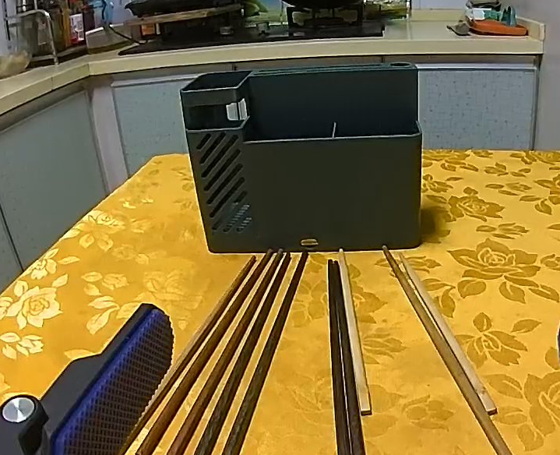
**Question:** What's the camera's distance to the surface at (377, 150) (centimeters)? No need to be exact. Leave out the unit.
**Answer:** 40

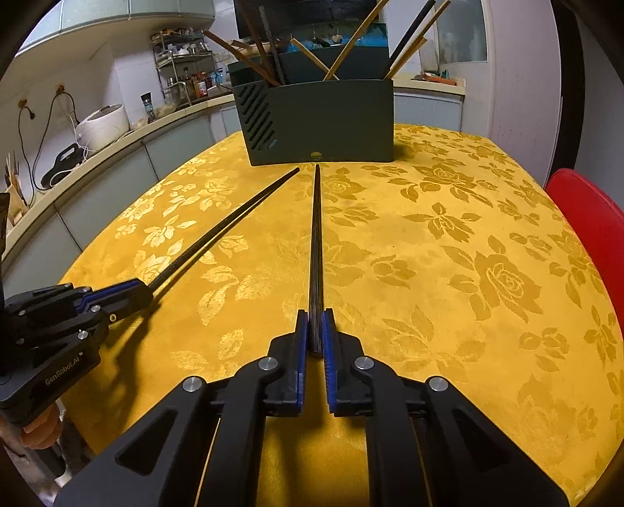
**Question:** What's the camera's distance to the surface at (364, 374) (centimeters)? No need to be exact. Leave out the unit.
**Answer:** 7

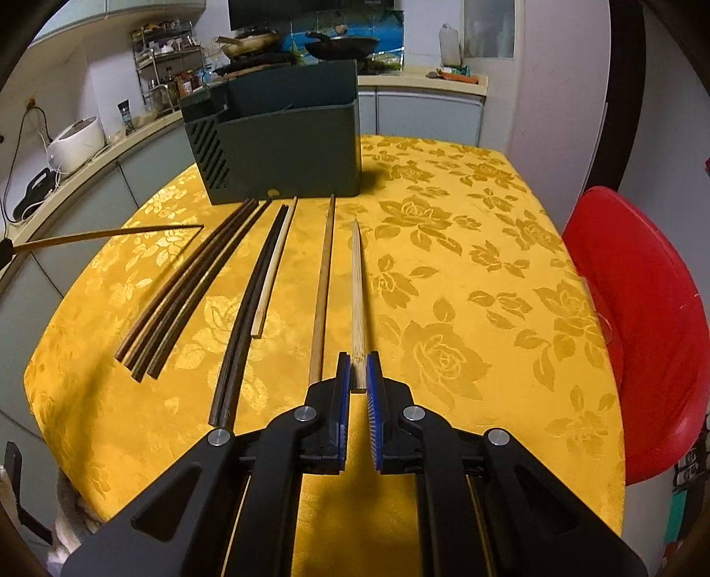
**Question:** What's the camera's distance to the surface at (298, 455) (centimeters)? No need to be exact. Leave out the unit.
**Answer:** 6

